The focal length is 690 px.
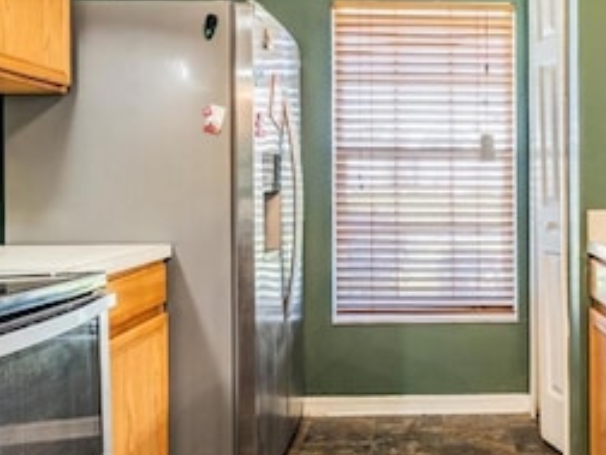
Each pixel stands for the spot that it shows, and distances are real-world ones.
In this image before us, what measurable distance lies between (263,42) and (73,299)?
1.24 m

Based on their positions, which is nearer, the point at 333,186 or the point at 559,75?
the point at 559,75

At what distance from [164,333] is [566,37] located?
5.62 feet

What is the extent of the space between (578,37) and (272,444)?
5.97 ft

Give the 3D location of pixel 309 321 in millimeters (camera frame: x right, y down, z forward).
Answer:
(56, 444, 3418)

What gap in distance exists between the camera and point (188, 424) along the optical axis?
8.02 feet

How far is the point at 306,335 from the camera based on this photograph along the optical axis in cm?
342

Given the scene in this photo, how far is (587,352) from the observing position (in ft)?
7.47

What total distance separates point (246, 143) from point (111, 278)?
627 millimetres

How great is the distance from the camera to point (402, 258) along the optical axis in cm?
334

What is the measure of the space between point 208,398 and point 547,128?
1651 mm

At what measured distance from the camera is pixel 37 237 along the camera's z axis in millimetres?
2451

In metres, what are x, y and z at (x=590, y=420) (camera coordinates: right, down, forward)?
(0.98, 0.66, 2.25)

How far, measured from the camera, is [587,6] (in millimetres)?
2176

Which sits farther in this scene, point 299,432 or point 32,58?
point 299,432

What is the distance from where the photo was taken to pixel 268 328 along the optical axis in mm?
2620

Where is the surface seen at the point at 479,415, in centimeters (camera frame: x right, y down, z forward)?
(85, 89, 323)

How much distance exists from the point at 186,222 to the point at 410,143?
1.32 m

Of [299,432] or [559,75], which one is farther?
[299,432]

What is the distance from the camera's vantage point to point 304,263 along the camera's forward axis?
3404 mm

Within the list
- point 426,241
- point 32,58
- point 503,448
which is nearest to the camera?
point 32,58

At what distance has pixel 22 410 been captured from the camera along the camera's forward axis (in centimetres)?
143

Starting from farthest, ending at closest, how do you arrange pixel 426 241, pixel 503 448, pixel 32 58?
pixel 426 241 → pixel 503 448 → pixel 32 58
